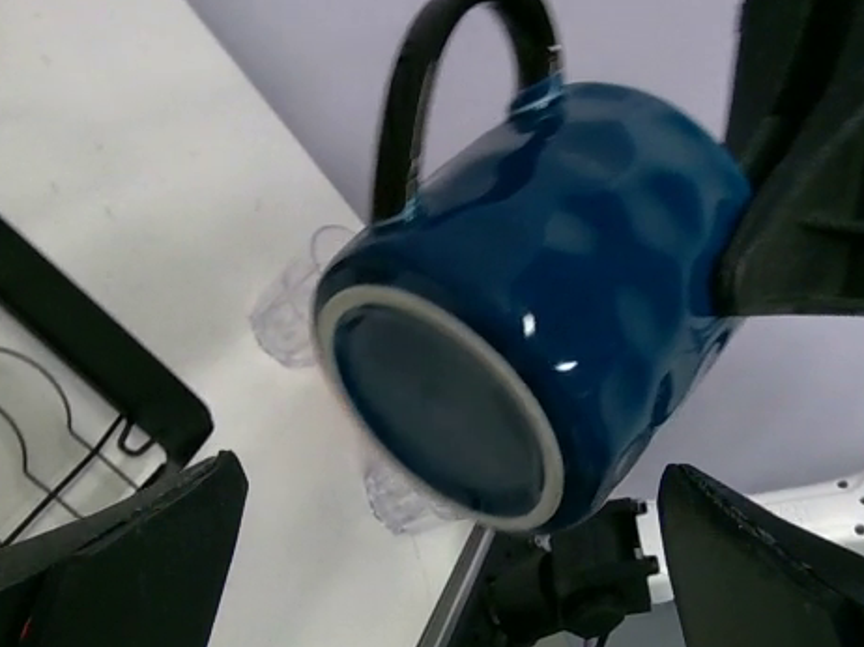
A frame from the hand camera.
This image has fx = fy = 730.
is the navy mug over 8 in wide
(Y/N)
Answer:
N
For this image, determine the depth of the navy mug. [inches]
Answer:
5.4 in
